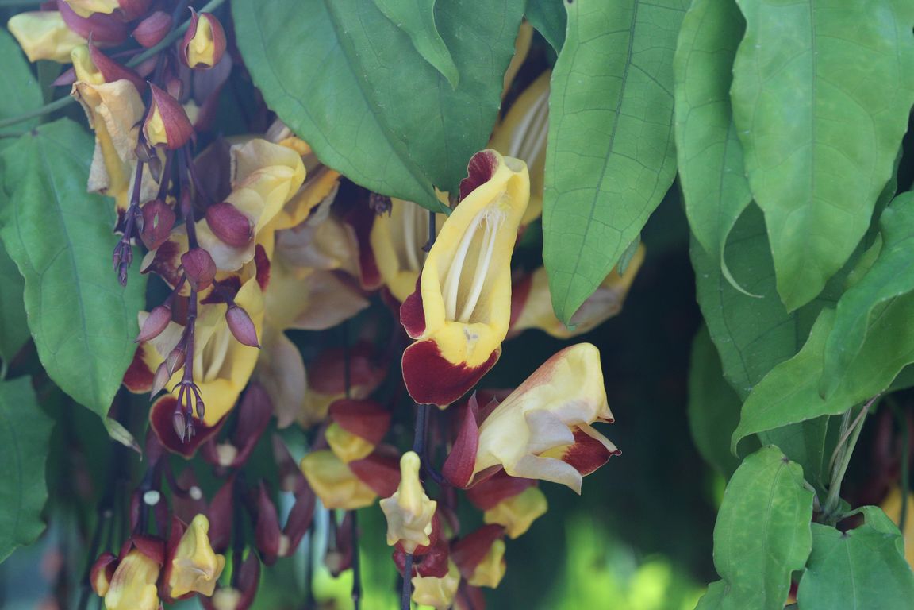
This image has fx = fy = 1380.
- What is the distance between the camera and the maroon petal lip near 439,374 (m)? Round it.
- Approximately 0.28 metres
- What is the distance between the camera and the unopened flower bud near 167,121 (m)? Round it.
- Approximately 0.28 metres
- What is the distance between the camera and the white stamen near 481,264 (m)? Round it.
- Approximately 0.29 metres
